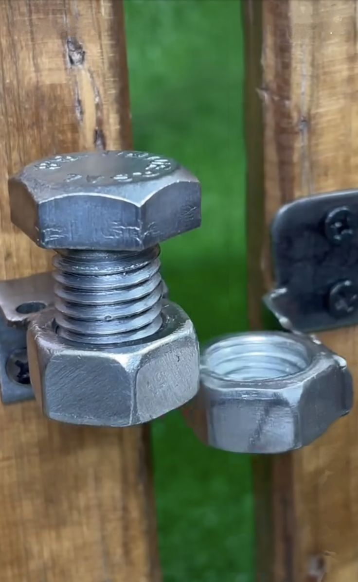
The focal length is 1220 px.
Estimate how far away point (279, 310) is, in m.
0.265
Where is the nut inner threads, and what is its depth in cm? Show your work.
Pixel: (254, 358)
Edge pixels: (201, 362), (308, 352)
Apparent size = √((308 - 201)² + (362 - 352)²) = 107 px
Actual size ≈ 2.2 cm
Distance = focal length × actual size / apparent size = 1220 × 2.2 / 107 = 25.1 cm
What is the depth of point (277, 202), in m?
0.262
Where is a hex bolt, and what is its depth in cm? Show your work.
Pixel: (109, 284)
Edge pixels: (102, 153), (116, 424)
Apparent size = √((116 - 102)² + (424 - 153)²) = 271 px
Actual size ≈ 4.7 cm
Distance = focal length × actual size / apparent size = 1220 × 4.7 / 271 = 21.2 cm
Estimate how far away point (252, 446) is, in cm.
23.3
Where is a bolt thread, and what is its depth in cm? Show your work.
Pixel: (107, 295)
Edge pixels: (55, 298), (161, 292)
Apparent size = √((161 - 55)² + (298 - 292)²) = 106 px
Actual size ≈ 1.8 cm
Distance = focal length × actual size / apparent size = 1220 × 1.8 / 106 = 20.7 cm
